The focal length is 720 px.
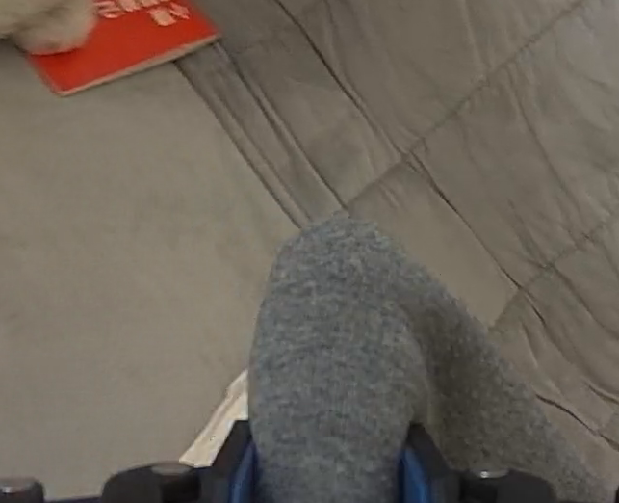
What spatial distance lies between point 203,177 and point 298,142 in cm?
9.4

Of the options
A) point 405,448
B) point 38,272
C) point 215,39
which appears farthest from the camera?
point 215,39

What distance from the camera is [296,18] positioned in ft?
1.819

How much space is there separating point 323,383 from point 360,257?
0.036 metres

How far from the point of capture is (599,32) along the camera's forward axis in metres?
0.509

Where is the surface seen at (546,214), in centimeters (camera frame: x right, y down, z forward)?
(18.4, -2.9, 54.1)

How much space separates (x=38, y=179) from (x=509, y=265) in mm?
362

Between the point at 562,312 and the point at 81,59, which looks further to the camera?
the point at 562,312

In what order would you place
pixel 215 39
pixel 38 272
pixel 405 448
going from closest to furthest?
pixel 405 448
pixel 38 272
pixel 215 39

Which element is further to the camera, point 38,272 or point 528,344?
point 528,344

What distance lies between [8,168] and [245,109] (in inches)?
8.71

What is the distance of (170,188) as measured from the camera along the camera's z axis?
1.504ft

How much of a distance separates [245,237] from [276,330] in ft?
1.118

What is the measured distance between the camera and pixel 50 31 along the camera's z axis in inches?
16.42

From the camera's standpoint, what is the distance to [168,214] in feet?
1.456

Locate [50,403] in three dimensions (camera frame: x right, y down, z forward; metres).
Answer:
(-0.118, 0.068, 0.307)

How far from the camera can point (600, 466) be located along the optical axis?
0.565 metres

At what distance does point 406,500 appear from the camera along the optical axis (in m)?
0.121

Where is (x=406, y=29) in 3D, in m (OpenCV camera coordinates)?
(0.075, -0.172, 0.536)

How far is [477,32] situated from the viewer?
0.525 m

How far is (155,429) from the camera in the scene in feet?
1.130

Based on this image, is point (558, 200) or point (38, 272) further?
point (558, 200)

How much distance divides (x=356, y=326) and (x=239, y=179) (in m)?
0.384
